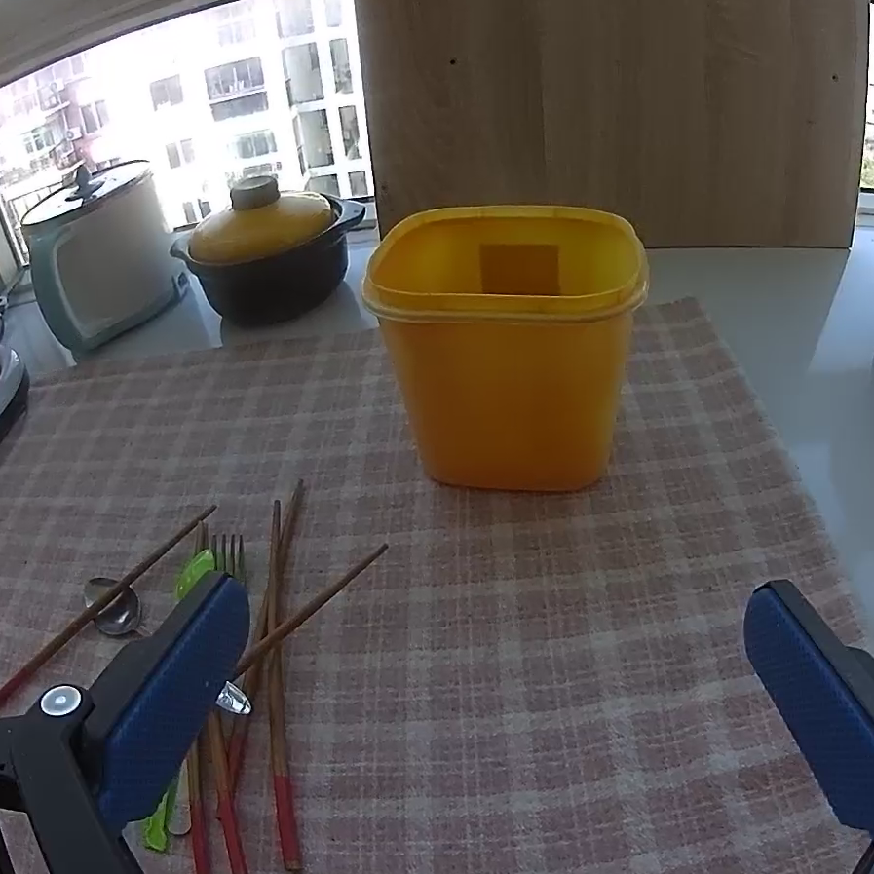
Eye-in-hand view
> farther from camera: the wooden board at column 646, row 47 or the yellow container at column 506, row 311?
The wooden board is the farther one.
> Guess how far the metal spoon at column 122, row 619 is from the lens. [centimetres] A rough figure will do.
Around 29cm.
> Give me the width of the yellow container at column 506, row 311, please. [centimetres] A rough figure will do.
12cm wide.
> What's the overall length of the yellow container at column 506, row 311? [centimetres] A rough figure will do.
17cm or so.
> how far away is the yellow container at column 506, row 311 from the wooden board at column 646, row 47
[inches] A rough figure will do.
Straight line: 16in.
